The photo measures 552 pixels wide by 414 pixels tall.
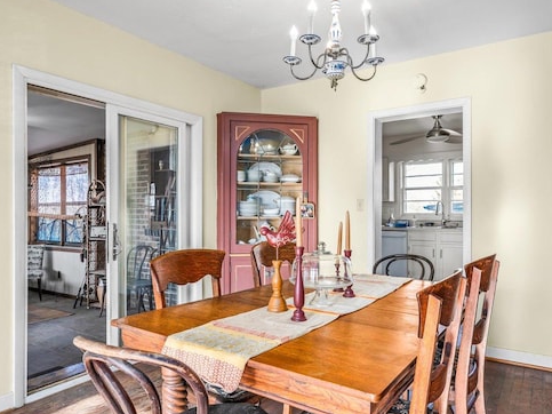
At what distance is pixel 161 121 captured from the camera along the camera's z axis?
3.51m

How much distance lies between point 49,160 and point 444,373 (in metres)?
6.97

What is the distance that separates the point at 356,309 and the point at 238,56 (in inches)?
107

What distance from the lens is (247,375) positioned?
1105 mm

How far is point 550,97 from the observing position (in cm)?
294

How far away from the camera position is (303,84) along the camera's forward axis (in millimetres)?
4199

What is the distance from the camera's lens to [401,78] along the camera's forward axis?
3628 millimetres

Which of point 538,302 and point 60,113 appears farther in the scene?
point 60,113

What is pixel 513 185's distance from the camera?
3094mm

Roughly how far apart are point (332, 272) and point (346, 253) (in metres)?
0.16

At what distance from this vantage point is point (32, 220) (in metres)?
6.60

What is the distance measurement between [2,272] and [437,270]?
4.67 m

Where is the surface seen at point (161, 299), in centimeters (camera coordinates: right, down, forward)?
(-52, 42, 183)

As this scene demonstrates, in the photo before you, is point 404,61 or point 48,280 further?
point 48,280

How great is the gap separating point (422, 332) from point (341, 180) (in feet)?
9.94

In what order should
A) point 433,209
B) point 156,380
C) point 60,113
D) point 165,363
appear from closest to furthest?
point 165,363 → point 156,380 → point 60,113 → point 433,209

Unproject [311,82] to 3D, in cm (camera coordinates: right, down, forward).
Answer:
(38, -129, 414)

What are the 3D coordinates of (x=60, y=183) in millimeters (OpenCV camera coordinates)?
(-3358, -363, 6351)

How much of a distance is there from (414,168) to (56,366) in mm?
5394

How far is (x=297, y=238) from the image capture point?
1.47 meters

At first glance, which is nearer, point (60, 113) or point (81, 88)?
point (81, 88)

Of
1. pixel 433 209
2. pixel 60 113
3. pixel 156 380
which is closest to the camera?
pixel 156 380

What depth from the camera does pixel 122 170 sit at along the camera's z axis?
10.5 feet
